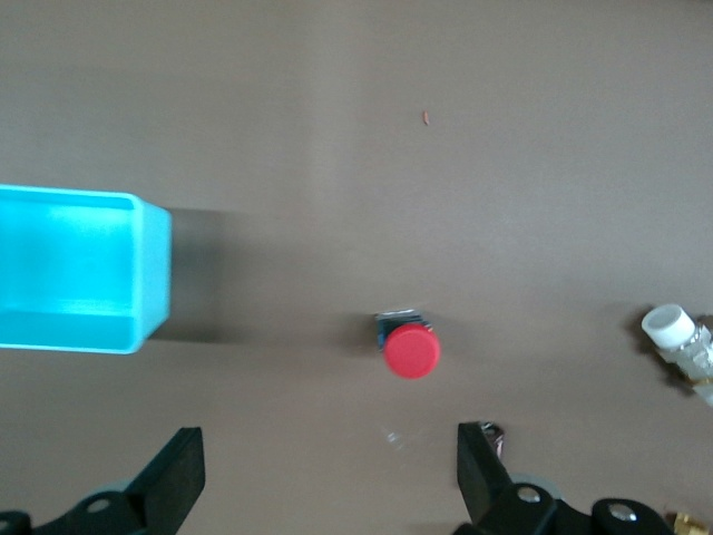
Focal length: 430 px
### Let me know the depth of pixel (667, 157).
Its depth is about 36.7 cm.

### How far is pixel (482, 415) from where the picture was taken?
Maybe 38.3 cm.

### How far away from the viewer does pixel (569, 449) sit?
Roughly 39.0 cm from the viewpoint.

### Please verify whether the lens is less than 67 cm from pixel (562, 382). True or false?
true

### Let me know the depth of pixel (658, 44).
Estimated at 35.7 cm.

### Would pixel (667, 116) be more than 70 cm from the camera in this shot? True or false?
false

